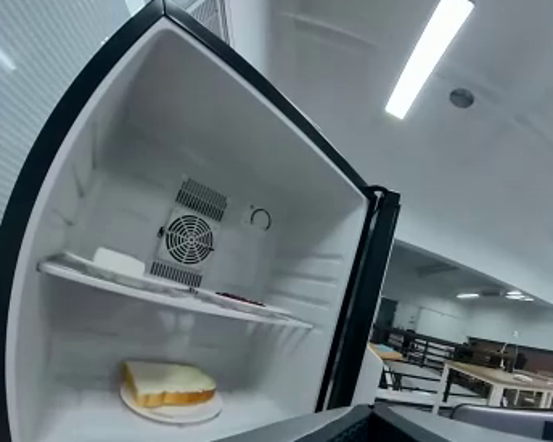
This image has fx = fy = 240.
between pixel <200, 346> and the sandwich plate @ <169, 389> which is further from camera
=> pixel <200, 346>
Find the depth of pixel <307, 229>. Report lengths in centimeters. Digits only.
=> 48.6
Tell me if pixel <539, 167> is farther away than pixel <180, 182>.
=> yep
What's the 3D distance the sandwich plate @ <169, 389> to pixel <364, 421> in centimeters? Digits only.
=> 34.2
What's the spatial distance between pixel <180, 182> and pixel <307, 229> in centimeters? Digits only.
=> 24.1
